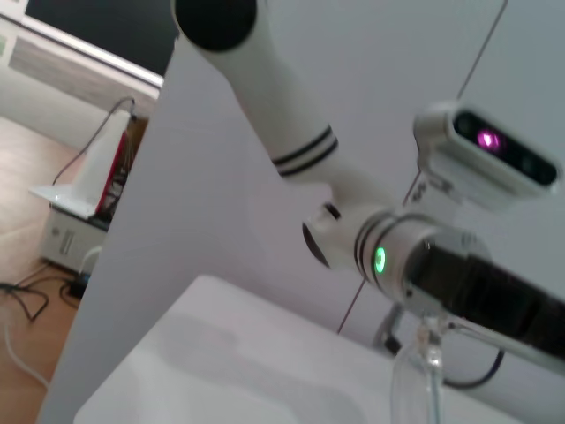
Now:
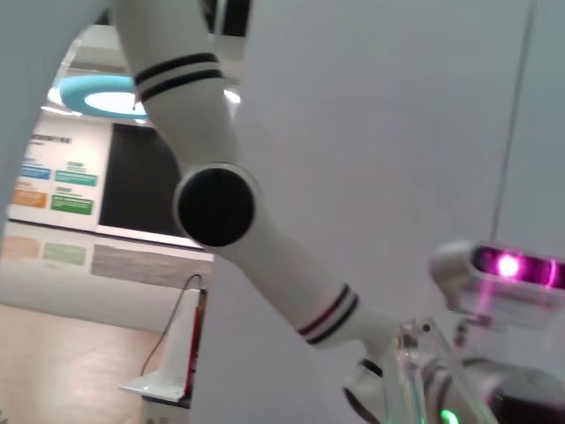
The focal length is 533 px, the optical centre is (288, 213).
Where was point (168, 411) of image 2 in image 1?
[75, 225]
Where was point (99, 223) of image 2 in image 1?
[26, 12]
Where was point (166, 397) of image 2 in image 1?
[75, 211]
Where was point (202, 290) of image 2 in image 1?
[133, 116]
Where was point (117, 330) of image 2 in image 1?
[31, 135]
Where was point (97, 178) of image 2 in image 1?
out of view
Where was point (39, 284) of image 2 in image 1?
out of view
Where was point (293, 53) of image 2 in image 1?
out of view
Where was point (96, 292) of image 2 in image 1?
[13, 89]
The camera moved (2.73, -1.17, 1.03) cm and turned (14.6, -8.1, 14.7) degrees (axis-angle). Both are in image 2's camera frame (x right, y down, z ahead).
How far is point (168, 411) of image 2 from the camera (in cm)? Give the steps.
Same point in image 1: (75, 225)
Lens distortion: small
Without the rotation = (75, 225) rotated by (-14.6, 8.1, -14.7) degrees = (177, 405)
Shift in x = 177 - 168 = 9 px, too small to triangulate
Depth by eye: about 165.8 cm
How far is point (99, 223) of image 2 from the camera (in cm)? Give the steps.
Same point in image 1: (26, 12)
Lens distortion: small
Without the rotation = (26, 12) rotated by (-14.6, 8.1, -14.7) degrees = (102, 218)
Shift in y = 218 - 223 = -5 px, too small to triangulate
Depth by eye: about 390.5 cm
